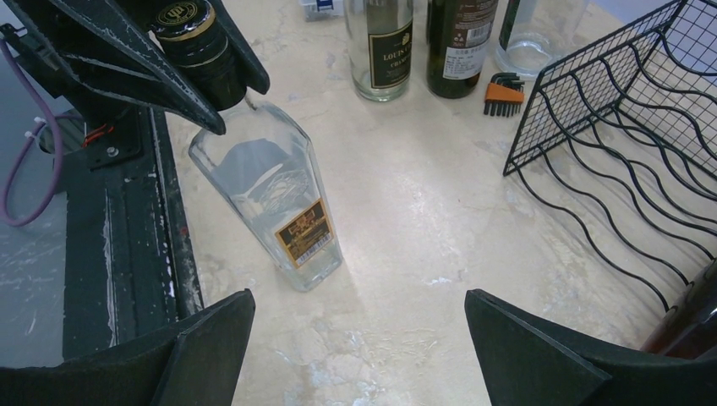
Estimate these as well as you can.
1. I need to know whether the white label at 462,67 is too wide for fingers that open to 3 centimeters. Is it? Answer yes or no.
Yes
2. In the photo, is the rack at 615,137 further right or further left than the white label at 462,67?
Right
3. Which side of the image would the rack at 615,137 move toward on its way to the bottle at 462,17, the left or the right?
Left
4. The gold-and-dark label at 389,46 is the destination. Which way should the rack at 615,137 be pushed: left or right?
Left
